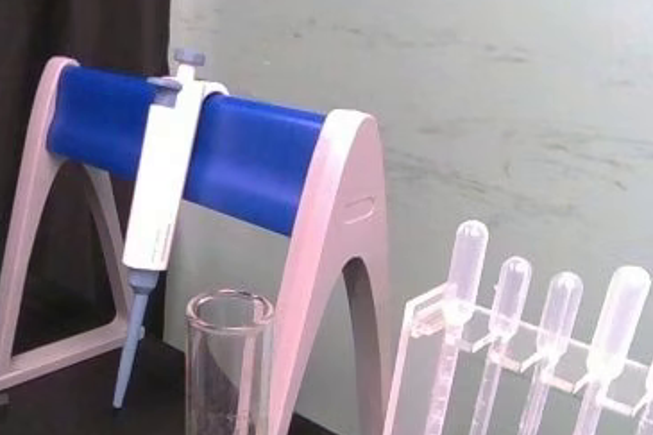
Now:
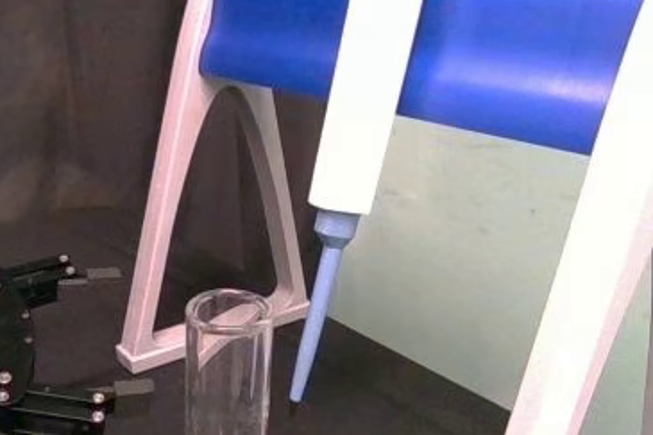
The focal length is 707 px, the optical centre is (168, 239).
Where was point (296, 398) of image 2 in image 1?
[117, 405]
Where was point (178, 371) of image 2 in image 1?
[31, 388]
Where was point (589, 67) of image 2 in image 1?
[291, 181]
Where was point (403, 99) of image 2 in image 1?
[186, 188]
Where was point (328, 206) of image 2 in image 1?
[135, 266]
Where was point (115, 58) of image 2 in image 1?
out of view
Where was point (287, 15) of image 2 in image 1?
[111, 115]
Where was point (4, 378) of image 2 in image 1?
out of view
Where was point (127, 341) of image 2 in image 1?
out of view
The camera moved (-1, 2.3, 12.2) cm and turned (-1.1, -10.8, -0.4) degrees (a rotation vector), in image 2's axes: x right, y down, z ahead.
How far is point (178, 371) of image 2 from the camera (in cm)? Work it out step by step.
Same point in image 1: (31, 388)
Lens distortion: small
With the camera's turn undone = (31, 388) rotated by (1.1, 10.8, 0.4) degrees = (165, 371)
Disparity in x = 165 - 178 = -13 px
Pixels from centre = 165 - 168 = -3 px
Depth = (focal length × move right - pixels from centre × move ahead) / disparity = (707 × (-1) - (-3) × 12.2) / (-13) = (-707 - (-36.6)) / (-13) = -670.4 / (-13) = 51.6 cm
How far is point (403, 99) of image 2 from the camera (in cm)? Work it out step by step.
Same point in image 1: (186, 188)
Lens distortion: small
With the camera's turn undone = (186, 188) rotated by (1.1, 10.8, 0.4) degrees = (322, 174)
Disparity in x = 322 - 403 = -81 px
Pixels from centre = 322 - 168 = 154 px
Depth = (focal length × move right - pixels from centre × move ahead) / disparity = (707 × (-1) - 154 × 12.2) / (-81) = (-707 - 1878.8) / (-81) = -2585.8 / (-81) = 31.9 cm
